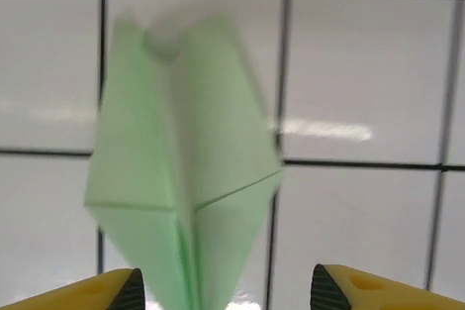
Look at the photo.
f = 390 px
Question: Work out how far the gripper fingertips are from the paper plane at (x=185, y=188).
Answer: The fingertips are 133 mm from the paper plane at (x=185, y=188).

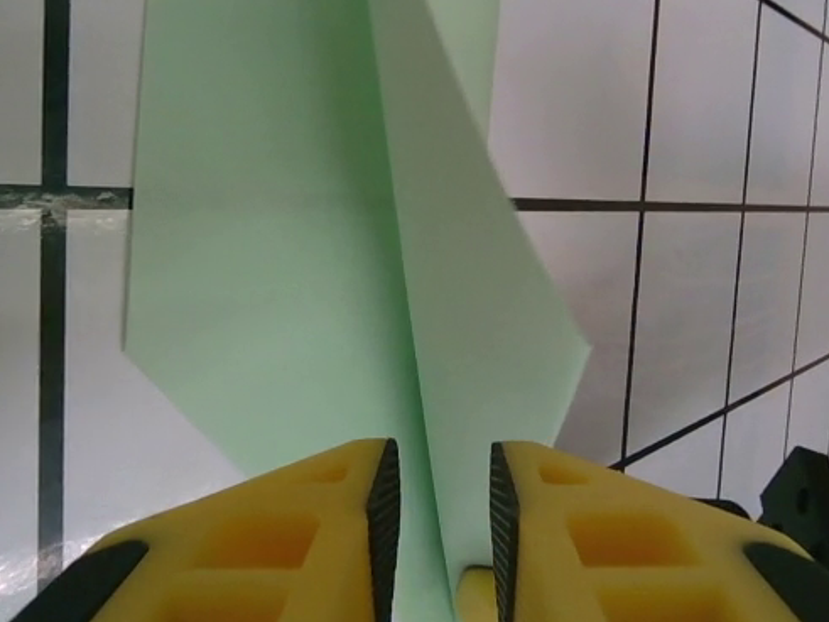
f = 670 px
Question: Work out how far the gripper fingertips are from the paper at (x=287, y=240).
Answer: The fingertips are 68 mm from the paper at (x=287, y=240).

